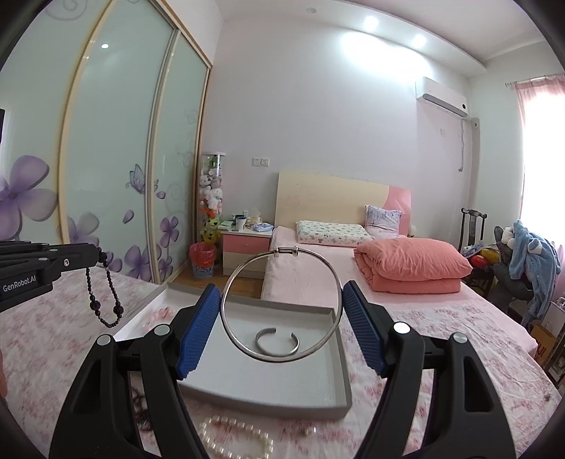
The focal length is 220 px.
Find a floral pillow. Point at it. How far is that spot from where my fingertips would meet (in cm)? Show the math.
Where the fingertips would meet: at (283, 289), depth ~ 12.9 cm
Floral pillow: at (318, 233), depth ~ 183.3 cm
Forward = object depth - fingertip depth = 183.3 - 12.9 = 170.4 cm
Right of the fingertips ~ 31.0 cm
Down from the fingertips ~ 0.0 cm
Total distance = sqrt(forward**2 + right**2 + down**2) = sqrt(170.4**2 + 31.0**2 + 0.0**2) = 173.2 cm
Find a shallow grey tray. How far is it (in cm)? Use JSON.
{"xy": [310, 388], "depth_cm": 22.3}
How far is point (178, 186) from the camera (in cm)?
183.8
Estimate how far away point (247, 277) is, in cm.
205.9
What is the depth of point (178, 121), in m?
1.616
